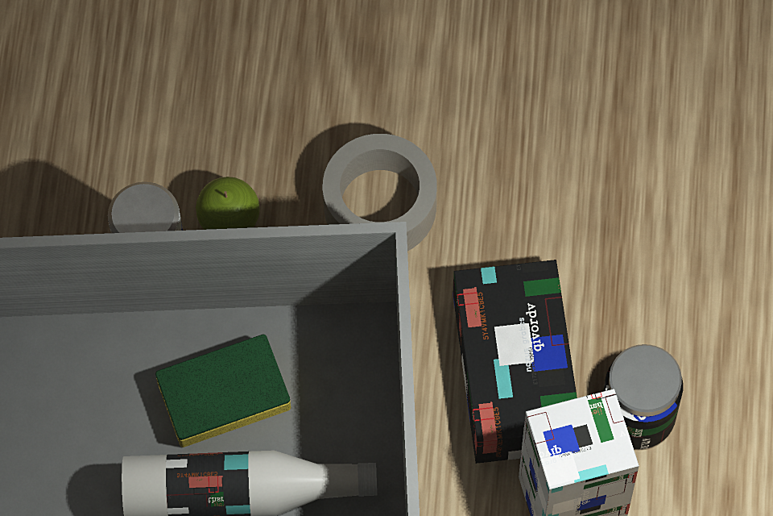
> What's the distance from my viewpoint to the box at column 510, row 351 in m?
2.7 m
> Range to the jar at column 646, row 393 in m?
2.6 m
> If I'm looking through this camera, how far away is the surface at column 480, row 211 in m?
2.8 m
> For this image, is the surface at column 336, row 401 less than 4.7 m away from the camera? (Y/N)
Y
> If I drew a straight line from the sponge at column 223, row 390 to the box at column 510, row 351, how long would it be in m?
0.3 m
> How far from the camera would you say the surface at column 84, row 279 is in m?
2.7 m
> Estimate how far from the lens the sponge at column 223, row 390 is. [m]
2.7 m
